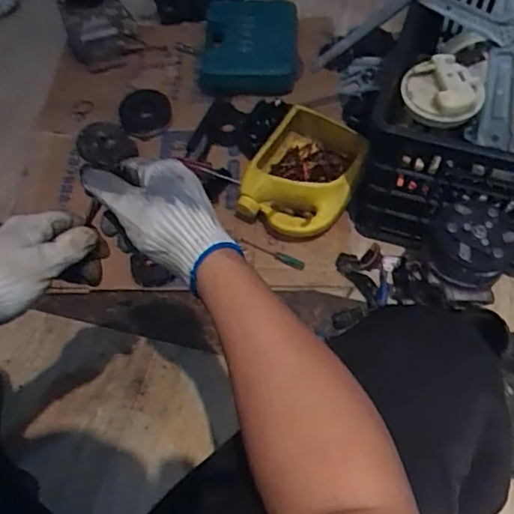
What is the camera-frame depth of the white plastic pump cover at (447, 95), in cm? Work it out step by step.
Opposite edges: (400, 90), (484, 90)
True span parallel to the image plane ≈ 12.4 cm
Apparent span = 484 - 400 = 84 px
Focal length ≈ 550 px
Distance = focal length · true span / apparent span = 550 · 12.4 / 84 = 81.2 cm
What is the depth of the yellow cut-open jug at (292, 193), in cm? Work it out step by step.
Opposite edges: (332, 119), (277, 233)
True span parallel to the image plane ≈ 21.8 cm
Apparent span = √((332 - 277)² + (233 - 119)²) = 127 px
Distance = focal length · true span / apparent span = 550 · 21.8 / 127 = 94.4 cm
